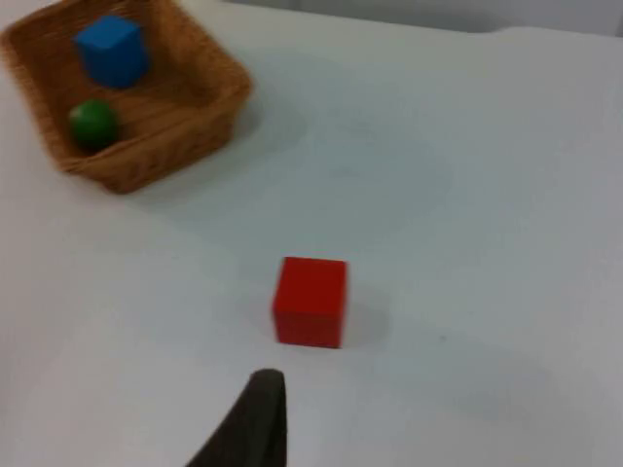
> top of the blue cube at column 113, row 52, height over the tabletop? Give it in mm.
69
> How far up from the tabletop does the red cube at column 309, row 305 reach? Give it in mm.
51
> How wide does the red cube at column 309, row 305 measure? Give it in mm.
50
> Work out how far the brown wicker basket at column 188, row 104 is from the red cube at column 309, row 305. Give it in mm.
319
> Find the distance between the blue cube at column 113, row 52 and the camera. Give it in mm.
617
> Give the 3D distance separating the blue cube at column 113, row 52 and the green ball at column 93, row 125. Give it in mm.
100
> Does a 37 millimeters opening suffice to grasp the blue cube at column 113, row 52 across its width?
No.
